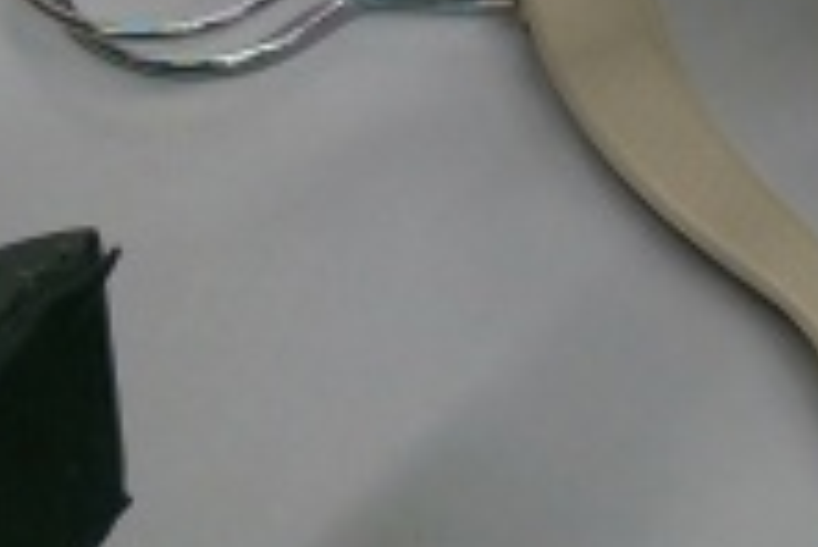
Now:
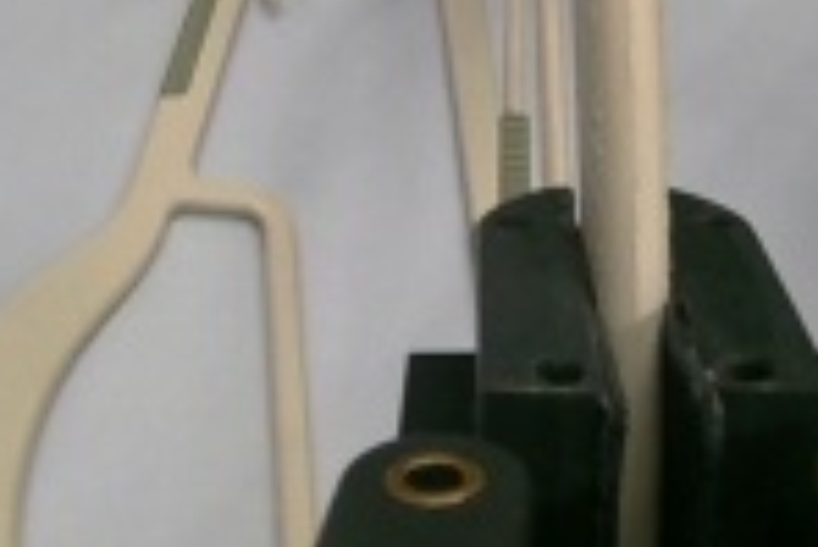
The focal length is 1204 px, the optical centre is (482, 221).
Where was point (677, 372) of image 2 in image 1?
on the gripper
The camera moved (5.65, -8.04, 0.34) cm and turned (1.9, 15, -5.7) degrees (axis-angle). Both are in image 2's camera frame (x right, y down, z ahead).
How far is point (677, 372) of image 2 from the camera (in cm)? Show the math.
Same point in image 1: it moves with the camera, so can't triangulate
Depth by eye ≈ 8.4 cm
